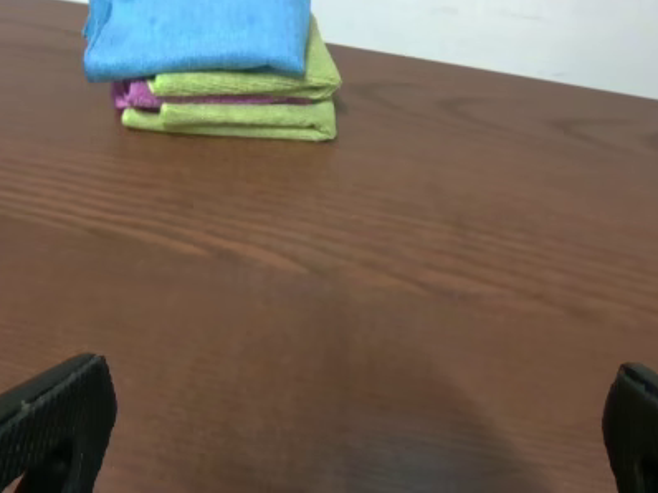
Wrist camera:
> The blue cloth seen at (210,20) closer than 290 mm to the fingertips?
no
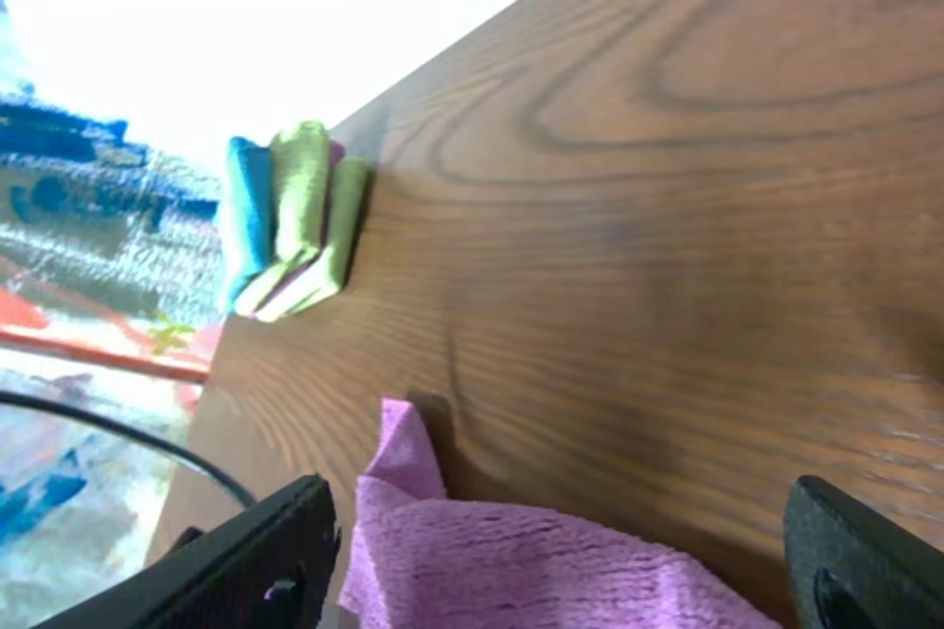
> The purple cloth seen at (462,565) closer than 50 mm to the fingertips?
no
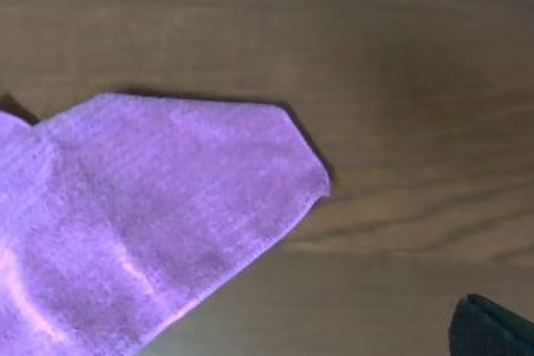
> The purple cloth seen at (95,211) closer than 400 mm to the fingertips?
yes
